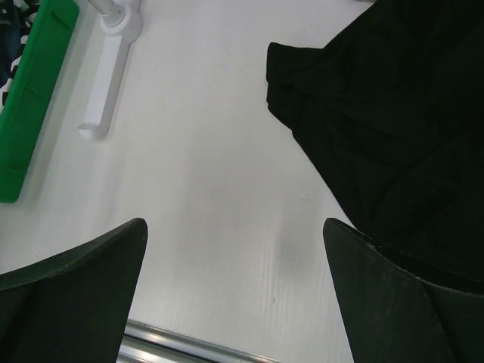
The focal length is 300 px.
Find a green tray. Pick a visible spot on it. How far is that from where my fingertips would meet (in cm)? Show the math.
Where the fingertips would meet: at (234, 224), depth ≈ 14.9 cm
Green tray: at (24, 111), depth ≈ 43.4 cm
Ahead = object depth − fingertip depth = 43.4 − 14.9 = 28.5 cm
Right of the fingertips ≈ -31.8 cm
Down from the fingertips ≈ -12.8 cm
Distance = √(ahead² + right² + down²) = √(28.5² + (-31.8)² + (-12.8)²) = 44.6 cm
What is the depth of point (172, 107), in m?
0.41
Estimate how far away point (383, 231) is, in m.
0.29
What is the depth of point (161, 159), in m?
0.39
